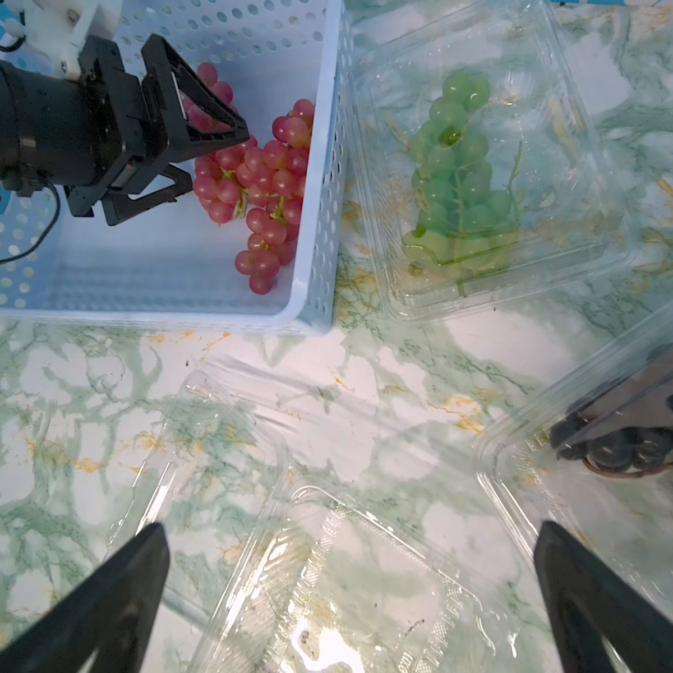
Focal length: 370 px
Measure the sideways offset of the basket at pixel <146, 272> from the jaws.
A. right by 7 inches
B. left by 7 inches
B.
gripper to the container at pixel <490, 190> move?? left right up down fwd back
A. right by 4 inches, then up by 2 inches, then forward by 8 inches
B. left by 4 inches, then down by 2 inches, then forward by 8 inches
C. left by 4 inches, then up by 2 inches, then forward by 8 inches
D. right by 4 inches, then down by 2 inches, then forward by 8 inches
A.
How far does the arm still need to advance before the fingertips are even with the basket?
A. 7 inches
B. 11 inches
B.
